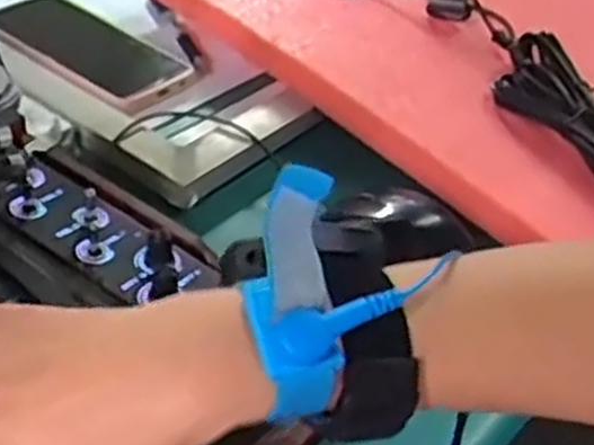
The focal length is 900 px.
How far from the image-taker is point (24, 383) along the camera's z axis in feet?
0.89

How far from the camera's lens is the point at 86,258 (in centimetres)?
43.8

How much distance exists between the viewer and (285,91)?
676 millimetres

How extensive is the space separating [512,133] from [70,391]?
0.46 m

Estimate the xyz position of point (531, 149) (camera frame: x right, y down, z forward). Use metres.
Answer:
(0.166, -0.052, 0.643)

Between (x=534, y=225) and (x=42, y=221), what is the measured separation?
307 millimetres

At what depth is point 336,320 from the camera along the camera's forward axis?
0.26 metres

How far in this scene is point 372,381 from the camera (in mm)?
274

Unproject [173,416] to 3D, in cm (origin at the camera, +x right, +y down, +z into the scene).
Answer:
(-3.7, 5.7, 26.4)

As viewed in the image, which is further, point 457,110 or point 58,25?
point 58,25

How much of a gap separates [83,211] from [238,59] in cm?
27.9

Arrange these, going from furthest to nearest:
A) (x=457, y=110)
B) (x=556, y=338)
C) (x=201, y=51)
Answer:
(x=201, y=51)
(x=457, y=110)
(x=556, y=338)

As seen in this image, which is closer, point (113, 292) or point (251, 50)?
point (113, 292)

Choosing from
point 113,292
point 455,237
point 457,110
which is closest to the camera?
point 113,292

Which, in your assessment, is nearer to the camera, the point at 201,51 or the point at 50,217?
the point at 50,217

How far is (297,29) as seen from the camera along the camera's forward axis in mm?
690

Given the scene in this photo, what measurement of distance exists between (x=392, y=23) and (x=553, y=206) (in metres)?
0.23

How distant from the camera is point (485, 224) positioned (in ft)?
1.98

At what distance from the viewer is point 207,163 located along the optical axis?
23.48 inches

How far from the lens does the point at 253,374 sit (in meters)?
0.26

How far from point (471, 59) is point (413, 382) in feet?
1.58

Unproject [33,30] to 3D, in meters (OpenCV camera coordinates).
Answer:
(-0.227, -0.165, 0.768)

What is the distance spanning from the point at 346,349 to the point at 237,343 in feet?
0.11
